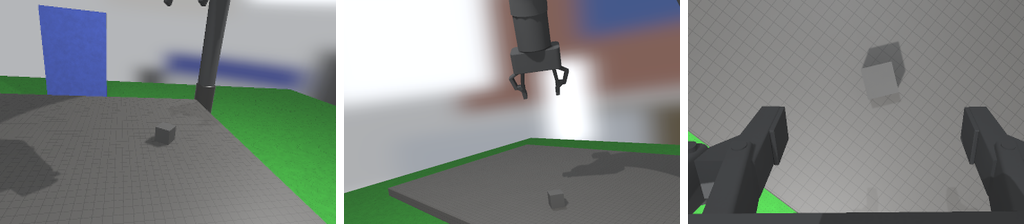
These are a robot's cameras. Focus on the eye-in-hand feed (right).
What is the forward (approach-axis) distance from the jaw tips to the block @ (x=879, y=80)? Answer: 22.7 cm.
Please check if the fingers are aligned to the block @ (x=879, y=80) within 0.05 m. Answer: No.
